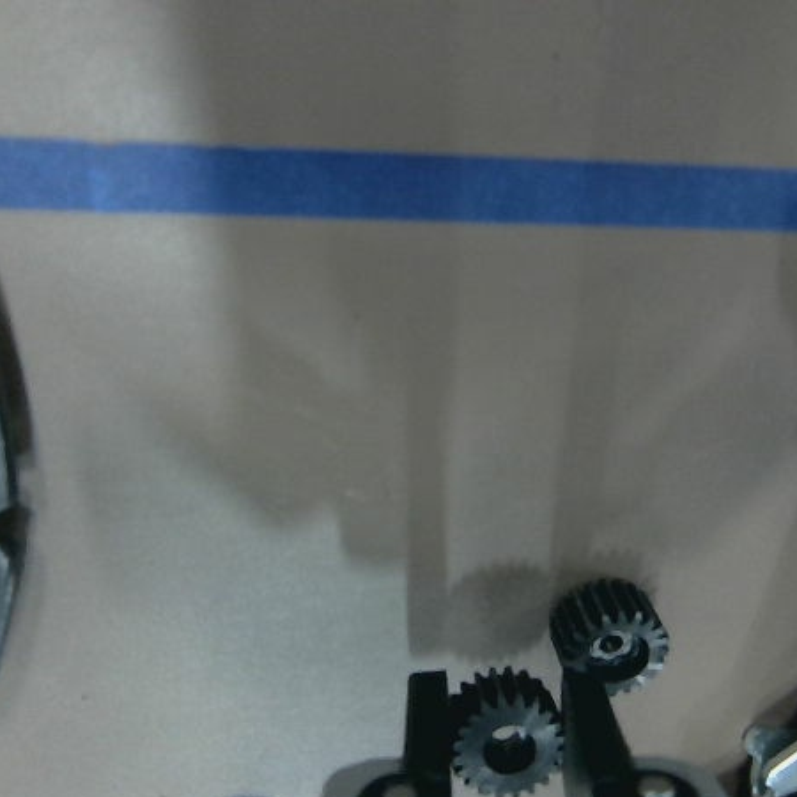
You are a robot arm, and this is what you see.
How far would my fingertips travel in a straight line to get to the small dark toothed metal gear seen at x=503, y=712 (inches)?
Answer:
0.5 in
